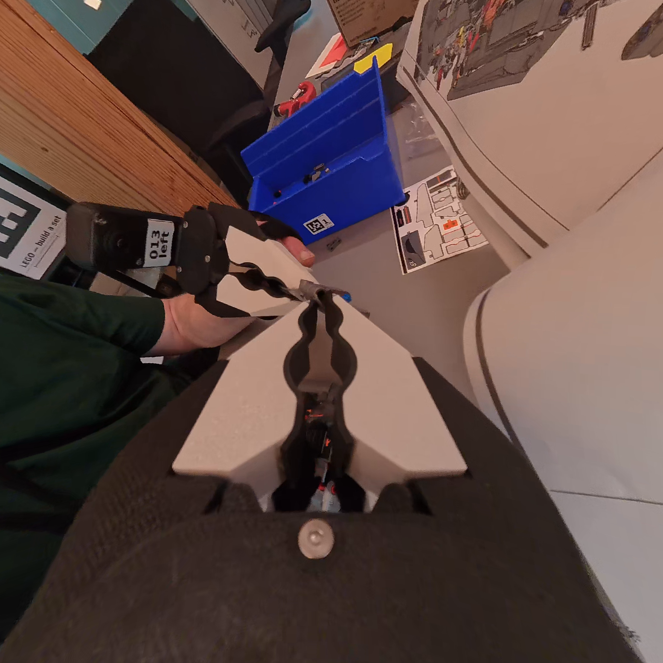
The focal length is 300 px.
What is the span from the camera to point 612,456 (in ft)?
0.252

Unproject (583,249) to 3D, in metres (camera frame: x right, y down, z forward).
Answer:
(0.065, -0.021, 0.081)

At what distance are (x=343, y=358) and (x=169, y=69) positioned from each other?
131.8 cm

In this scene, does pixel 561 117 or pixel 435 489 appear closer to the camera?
pixel 435 489

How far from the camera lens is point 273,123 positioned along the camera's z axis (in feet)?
2.477

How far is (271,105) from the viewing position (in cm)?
289.6

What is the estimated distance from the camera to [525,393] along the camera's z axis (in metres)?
0.087

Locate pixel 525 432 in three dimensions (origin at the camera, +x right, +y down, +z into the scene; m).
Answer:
(0.055, 0.029, 0.089)

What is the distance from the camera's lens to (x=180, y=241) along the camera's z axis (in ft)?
0.857

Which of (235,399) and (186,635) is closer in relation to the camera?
(186,635)

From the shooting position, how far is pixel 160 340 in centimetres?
48.9

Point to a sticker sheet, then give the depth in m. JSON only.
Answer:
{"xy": [436, 217], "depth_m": 0.400}

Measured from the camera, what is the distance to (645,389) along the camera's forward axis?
68 mm

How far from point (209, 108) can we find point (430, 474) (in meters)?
1.337

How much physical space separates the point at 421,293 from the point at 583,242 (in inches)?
11.46

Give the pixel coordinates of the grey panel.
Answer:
[310,288]

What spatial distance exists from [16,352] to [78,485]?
17.2 centimetres

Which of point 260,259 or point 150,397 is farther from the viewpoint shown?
point 150,397

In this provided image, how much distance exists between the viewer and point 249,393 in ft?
0.265
